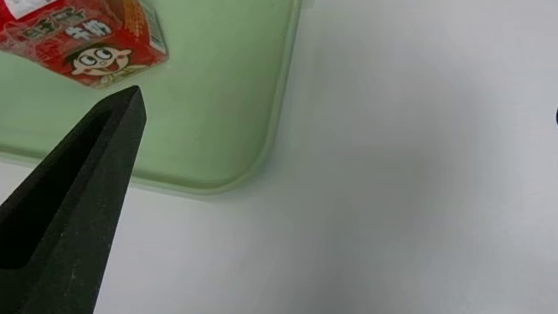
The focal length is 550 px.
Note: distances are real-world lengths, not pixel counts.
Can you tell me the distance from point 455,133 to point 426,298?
0.080 metres

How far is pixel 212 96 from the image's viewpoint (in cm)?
29.9

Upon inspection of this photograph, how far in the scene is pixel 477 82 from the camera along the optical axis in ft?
0.861

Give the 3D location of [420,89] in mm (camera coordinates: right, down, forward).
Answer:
(71, -34, 270)

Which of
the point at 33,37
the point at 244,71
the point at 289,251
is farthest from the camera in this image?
the point at 244,71

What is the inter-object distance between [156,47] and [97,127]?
0.199 meters

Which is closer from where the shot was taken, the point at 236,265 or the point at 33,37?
the point at 33,37

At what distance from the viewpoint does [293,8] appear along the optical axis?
292 millimetres

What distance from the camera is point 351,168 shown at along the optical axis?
273 mm

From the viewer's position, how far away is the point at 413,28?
0.276m

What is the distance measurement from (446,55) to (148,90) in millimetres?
165

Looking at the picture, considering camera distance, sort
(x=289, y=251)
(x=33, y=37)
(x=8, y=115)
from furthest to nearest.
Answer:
(x=8, y=115) > (x=289, y=251) > (x=33, y=37)

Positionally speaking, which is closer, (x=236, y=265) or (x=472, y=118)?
(x=472, y=118)

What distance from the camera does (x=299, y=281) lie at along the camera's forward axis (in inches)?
10.68

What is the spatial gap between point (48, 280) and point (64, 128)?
26.5 centimetres

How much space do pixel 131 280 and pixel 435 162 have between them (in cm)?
17.0

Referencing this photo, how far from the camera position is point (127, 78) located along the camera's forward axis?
31.5cm

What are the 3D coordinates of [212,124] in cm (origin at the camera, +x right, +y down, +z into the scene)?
(-3.6, -1.8, 29.7)

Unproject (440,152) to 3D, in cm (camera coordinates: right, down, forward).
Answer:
(7.9, -0.2, 26.2)

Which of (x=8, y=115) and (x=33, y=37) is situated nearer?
(x=33, y=37)

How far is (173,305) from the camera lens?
11.32 inches

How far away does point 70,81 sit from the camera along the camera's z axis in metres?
0.326

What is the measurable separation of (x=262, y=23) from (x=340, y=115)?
0.070m
